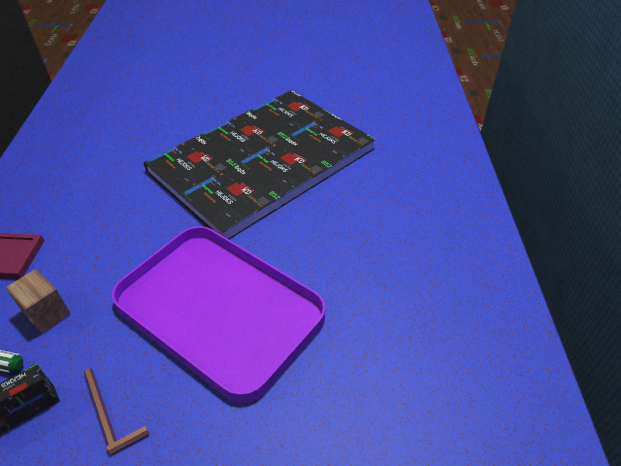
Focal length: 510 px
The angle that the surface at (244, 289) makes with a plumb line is 90°.
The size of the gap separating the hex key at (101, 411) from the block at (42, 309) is 6.6 centimetres.
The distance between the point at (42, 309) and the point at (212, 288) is 15.3 centimetres.
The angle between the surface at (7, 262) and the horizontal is 0°.
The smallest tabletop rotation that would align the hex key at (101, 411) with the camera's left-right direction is 59°.
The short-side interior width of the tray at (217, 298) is 12.1 centimetres.
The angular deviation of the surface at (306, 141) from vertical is 90°.
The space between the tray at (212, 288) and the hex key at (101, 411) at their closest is 5.2 centimetres.
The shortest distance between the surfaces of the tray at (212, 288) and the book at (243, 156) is 0.4 centimetres.
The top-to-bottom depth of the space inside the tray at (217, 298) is 1.4 centimetres.
